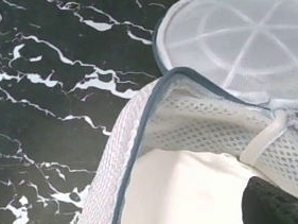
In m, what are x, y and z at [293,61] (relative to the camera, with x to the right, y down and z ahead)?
(0.098, -0.034, 0.326)

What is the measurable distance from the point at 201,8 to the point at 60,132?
15.3 centimetres

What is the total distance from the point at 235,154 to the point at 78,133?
138 millimetres

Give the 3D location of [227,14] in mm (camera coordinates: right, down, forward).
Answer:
(60, -76, 367)

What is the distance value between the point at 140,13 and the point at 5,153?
171 millimetres

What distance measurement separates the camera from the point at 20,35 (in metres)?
0.42

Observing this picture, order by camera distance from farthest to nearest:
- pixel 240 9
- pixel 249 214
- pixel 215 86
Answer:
pixel 240 9
pixel 215 86
pixel 249 214

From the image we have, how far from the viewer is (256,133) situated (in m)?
0.28

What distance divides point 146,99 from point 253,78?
0.11 meters

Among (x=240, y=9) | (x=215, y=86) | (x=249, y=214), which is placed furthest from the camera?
(x=240, y=9)

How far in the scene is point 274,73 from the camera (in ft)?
1.05

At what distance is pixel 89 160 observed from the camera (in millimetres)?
361

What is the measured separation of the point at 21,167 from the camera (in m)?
0.36

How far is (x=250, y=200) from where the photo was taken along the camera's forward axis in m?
0.14

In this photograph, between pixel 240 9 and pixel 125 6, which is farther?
pixel 125 6

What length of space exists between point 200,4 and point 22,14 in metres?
0.17

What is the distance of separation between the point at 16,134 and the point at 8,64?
0.230ft

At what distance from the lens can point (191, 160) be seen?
29.4 cm

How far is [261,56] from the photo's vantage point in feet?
1.08

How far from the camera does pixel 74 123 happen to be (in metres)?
0.38

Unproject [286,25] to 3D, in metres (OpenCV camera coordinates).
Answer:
(0.101, -0.064, 0.350)
